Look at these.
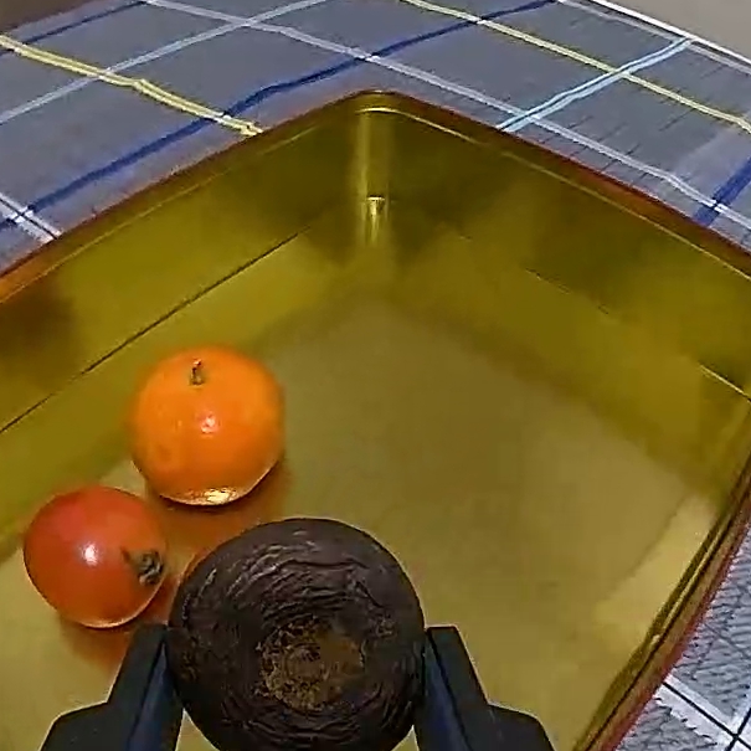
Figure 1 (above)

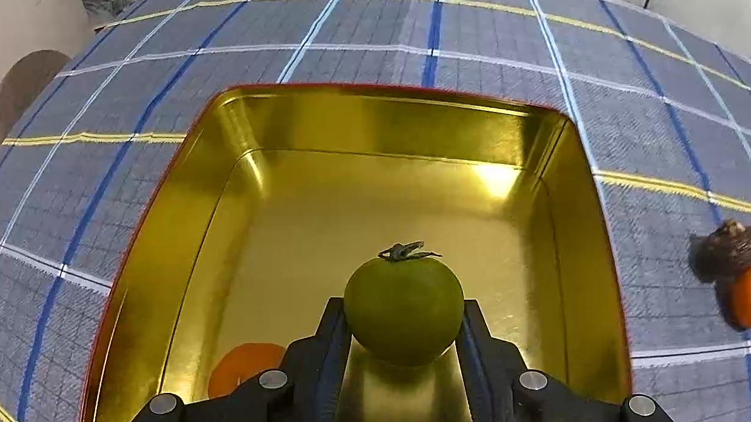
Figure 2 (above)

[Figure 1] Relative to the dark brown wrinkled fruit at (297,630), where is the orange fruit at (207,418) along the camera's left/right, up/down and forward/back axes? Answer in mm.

left by 20 mm / up by 33 mm / forward by 72 mm

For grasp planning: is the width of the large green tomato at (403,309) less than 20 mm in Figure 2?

no

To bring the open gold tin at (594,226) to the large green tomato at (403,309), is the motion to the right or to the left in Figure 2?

left

